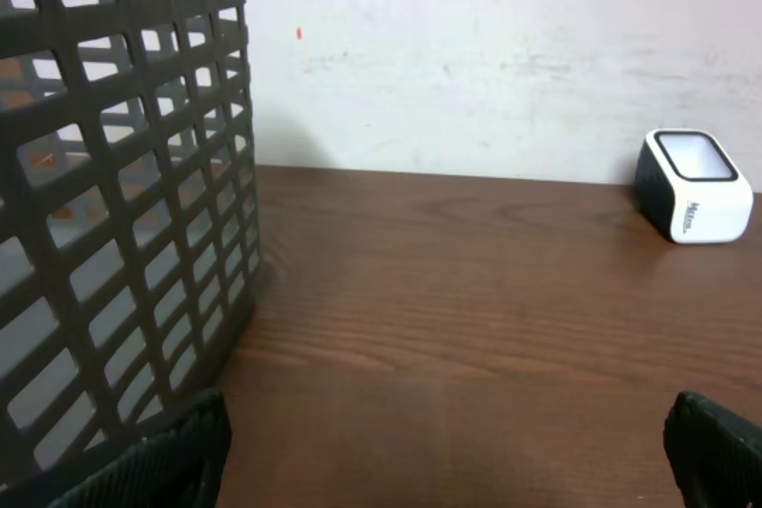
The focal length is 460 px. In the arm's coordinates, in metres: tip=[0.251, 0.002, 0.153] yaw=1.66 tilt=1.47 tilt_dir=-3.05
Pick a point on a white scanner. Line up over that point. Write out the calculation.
White scanner: pixel (694, 186)
Going straight down, the gripper lands: below the picture
Offset right in the picture ≈ 0.252 m
Offset up in the picture ≈ 0.361 m
Picture right, in the arm's axes = (cos(yaw), sin(yaw)) = (cos(1.66), sin(1.66)) = (-0.089, 0.996)
Picture up, in the arm's axes = (-sin(yaw), cos(yaw)) = (-0.996, -0.089)
Move = offset right * picture right + offset up * picture up = 0.252 * (-0.089, 0.996) + 0.361 * (-0.996, -0.089) = (-0.382, 0.219) m
Goal = tip + move = (0.251, 0.002) + (-0.382, 0.219) = (-0.131, 0.221) m
Length of the move = sqrt((-0.382)^2 + 0.219^2) = 0.440 m
Lined up before moving (within 0.02 m)? 0.440 >= 0.02, so no
